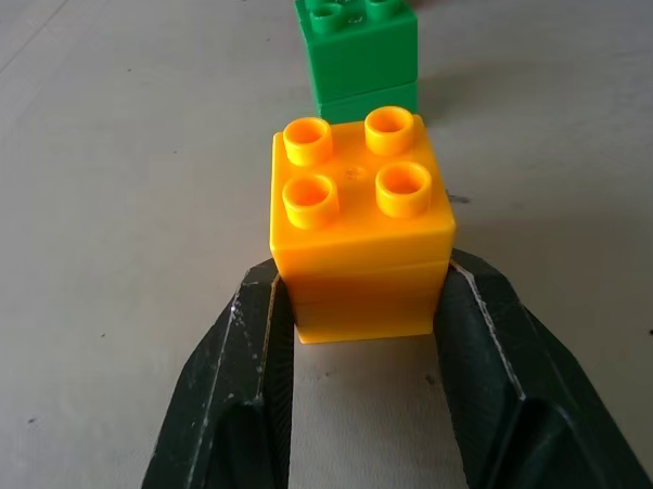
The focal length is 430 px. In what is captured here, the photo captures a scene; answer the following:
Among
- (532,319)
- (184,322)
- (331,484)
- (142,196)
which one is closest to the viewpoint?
(532,319)

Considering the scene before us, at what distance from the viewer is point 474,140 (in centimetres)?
14.8

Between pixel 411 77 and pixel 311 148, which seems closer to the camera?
pixel 311 148

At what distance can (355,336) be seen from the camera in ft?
0.307

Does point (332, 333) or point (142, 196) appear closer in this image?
point (332, 333)

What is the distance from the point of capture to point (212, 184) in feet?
0.486

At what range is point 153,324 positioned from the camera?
4.56 inches

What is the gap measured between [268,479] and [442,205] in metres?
0.054

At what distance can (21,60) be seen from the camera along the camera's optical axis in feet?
0.799

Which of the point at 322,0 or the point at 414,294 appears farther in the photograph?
the point at 322,0

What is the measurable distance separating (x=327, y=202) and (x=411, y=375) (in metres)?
0.046

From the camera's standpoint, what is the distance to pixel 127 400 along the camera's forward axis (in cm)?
10.4

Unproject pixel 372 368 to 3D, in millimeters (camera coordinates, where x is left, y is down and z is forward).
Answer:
(-11, 28, 98)

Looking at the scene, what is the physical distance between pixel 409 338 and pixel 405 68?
8.8cm

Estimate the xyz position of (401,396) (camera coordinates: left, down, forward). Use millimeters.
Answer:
(-16, 33, 94)

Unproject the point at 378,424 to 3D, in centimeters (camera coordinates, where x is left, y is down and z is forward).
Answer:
(-1.1, 3.9, 9.2)

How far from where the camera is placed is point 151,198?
0.148m

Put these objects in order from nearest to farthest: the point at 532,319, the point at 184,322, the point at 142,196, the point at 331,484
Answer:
the point at 532,319, the point at 331,484, the point at 184,322, the point at 142,196

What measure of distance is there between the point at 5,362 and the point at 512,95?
186 mm

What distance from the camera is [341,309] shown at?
0.090 meters

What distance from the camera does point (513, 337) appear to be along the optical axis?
0.208 ft

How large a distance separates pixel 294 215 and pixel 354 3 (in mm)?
99

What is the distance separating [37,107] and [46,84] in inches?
0.95
